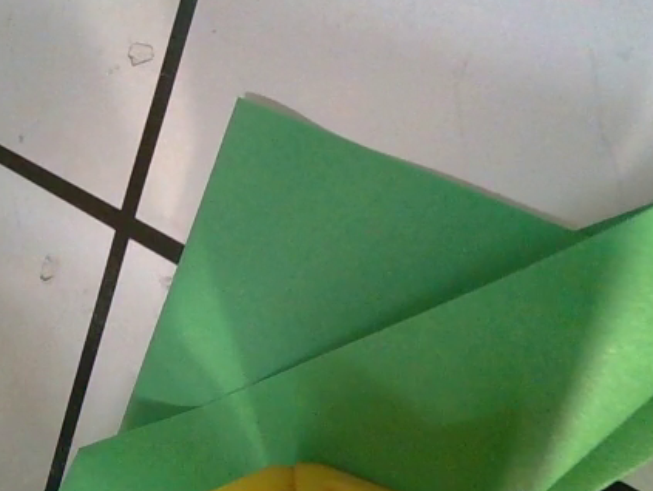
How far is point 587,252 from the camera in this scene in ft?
0.225

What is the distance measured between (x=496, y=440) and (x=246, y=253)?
0.046 metres

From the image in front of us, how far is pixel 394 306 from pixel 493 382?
0.057 ft

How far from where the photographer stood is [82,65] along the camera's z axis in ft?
0.388

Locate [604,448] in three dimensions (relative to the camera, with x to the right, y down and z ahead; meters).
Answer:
(0.031, 0.023, 0.070)

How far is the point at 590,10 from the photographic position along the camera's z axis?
0.075 meters

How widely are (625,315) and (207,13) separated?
0.079 metres

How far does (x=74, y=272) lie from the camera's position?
0.119 m

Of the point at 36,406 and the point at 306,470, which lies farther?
the point at 36,406

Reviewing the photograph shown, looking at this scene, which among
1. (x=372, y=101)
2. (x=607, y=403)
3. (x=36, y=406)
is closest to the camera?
(x=607, y=403)

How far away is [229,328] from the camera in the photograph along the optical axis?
98 mm

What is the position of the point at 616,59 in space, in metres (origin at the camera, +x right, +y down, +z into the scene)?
(0.034, -0.022, 0.074)

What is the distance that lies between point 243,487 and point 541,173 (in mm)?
56

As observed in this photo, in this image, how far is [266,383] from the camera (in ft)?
0.299

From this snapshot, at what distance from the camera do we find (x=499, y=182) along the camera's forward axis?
0.263 ft

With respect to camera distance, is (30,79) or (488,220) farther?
(30,79)

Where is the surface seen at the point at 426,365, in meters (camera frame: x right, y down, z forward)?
(0.013, 0.015, 0.077)

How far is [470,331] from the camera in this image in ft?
0.245

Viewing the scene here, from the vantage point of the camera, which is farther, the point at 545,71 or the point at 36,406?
the point at 36,406

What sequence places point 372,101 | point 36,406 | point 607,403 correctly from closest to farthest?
point 607,403 → point 372,101 → point 36,406

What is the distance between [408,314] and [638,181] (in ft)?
0.104

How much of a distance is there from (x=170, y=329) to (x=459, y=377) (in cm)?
5.3

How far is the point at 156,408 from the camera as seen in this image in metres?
0.107
